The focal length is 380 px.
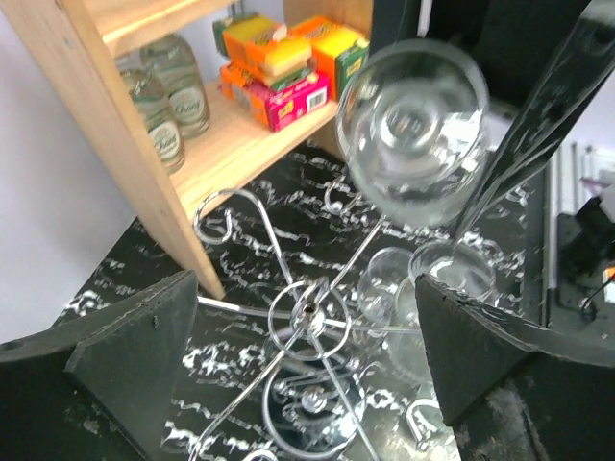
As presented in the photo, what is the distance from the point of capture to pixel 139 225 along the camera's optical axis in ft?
2.342

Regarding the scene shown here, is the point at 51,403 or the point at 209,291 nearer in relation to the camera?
the point at 51,403

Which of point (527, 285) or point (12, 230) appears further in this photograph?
point (527, 285)

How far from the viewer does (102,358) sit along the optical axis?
8.0 centimetres

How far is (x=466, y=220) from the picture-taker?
0.666 feet

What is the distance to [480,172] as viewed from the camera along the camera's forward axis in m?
0.174

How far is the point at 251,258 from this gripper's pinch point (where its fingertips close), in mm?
527

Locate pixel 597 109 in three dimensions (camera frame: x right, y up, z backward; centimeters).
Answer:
(57.6, 24.8, -74.0)

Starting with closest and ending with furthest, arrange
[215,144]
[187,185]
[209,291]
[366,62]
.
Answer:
1. [366,62]
2. [187,185]
3. [215,144]
4. [209,291]

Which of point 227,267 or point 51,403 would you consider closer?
point 51,403

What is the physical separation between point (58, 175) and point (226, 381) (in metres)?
0.386

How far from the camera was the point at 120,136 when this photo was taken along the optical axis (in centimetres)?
36.5

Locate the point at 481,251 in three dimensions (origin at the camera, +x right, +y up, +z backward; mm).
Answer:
(307, -30, -662)

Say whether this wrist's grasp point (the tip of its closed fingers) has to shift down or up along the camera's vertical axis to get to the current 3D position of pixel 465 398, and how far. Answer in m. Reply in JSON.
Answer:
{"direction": "down", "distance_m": 0.026}

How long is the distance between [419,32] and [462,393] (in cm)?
17.7

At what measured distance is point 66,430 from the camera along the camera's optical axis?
7.0cm

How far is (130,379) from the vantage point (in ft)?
0.307

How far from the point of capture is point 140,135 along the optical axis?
1.110 ft

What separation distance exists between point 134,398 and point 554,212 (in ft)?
2.614

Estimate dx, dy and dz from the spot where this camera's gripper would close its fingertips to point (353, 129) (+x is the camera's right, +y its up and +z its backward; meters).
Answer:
(0.020, 0.061, 0.000)

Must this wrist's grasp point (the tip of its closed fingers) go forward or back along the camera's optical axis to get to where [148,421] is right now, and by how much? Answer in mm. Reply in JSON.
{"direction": "back", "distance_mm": 45}

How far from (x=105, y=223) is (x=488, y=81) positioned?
0.650m

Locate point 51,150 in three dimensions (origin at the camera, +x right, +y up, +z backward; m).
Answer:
(-0.357, 0.116, -0.514)

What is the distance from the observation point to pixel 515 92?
7.43 inches

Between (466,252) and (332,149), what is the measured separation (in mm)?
569

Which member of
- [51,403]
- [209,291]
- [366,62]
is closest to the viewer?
[51,403]

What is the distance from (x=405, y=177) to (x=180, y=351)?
10.7cm
